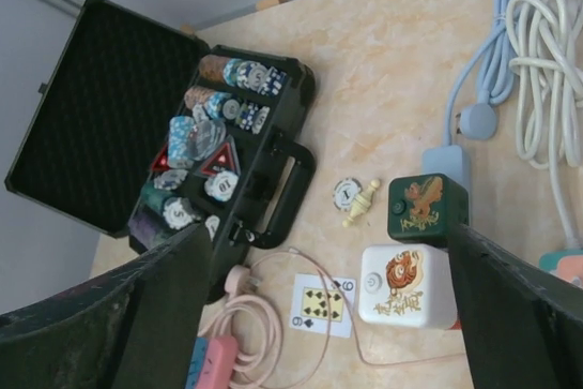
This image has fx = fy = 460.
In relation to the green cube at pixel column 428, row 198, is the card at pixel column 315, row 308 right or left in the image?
left
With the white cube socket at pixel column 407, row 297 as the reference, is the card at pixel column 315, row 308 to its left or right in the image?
left
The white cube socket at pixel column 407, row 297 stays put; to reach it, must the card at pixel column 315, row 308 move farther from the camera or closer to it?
closer
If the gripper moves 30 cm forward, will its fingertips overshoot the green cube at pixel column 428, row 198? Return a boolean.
True
